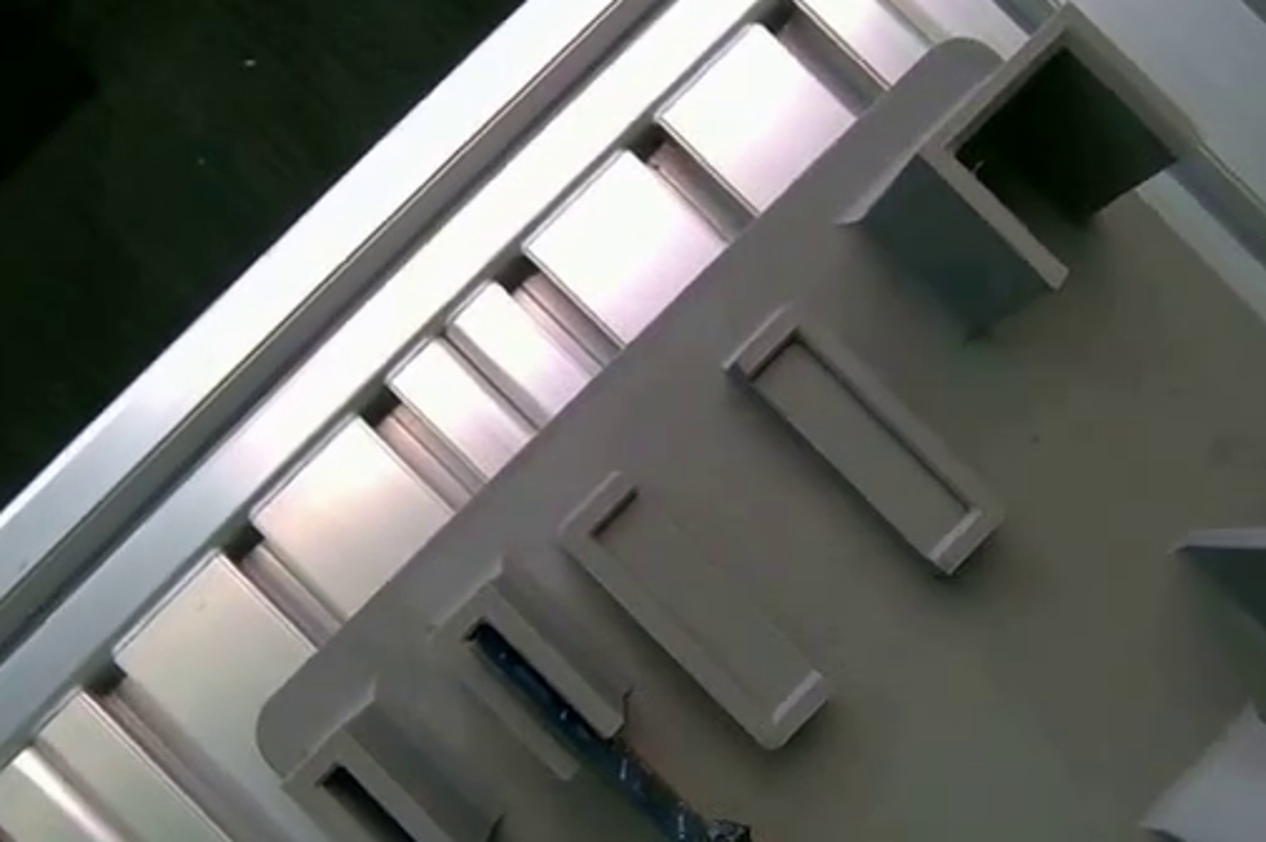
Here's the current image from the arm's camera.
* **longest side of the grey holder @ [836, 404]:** 6 cm
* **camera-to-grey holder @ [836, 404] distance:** 19 cm
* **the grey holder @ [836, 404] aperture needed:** 2 cm
